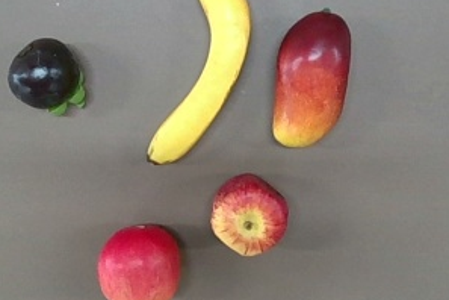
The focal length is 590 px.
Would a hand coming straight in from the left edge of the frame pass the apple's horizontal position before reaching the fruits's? no
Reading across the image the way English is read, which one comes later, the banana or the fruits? the banana
